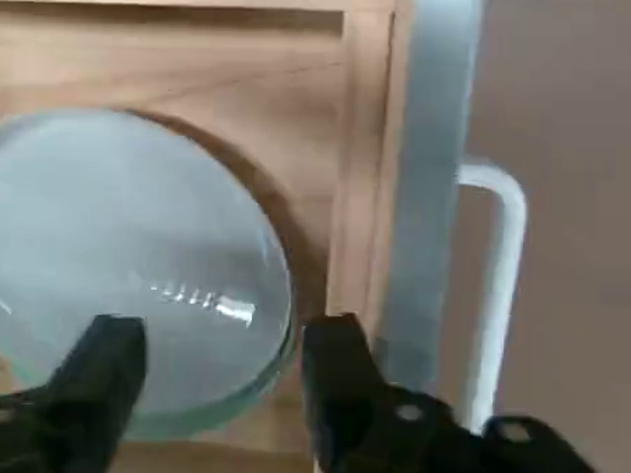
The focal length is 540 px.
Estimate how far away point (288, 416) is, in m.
0.318
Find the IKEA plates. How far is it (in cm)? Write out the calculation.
Position in the image: (111, 249)
Edges: (3, 122), (234, 415)
Apparent size = sqrt((234 - 3)**2 + (415 - 122)**2) = 373 px
True size ~ 18.9 cm
Depth = focal length * true size / apparent size = 540 * 18.9 / 373 = 27.4 cm
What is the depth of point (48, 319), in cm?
29.8
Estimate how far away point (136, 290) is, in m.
0.284
